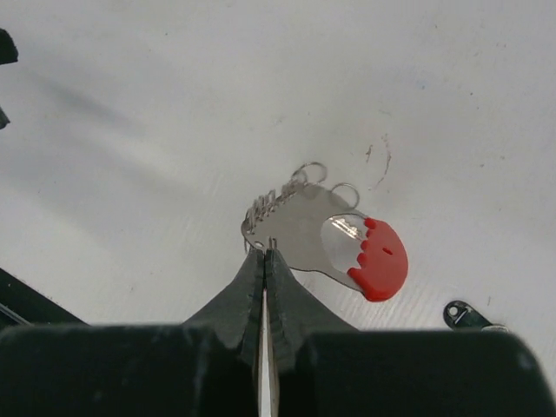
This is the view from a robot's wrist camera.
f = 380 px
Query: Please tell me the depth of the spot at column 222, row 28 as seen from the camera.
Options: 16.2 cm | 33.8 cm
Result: 33.8 cm
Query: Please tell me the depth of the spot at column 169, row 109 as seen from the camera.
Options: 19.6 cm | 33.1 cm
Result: 33.1 cm
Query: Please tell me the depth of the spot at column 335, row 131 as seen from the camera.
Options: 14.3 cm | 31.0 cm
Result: 31.0 cm
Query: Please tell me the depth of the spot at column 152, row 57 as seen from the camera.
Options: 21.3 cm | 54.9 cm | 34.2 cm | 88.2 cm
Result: 34.2 cm
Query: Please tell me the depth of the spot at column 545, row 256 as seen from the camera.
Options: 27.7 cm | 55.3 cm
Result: 27.7 cm
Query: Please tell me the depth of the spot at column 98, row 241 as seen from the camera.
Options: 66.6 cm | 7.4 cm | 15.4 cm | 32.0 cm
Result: 32.0 cm
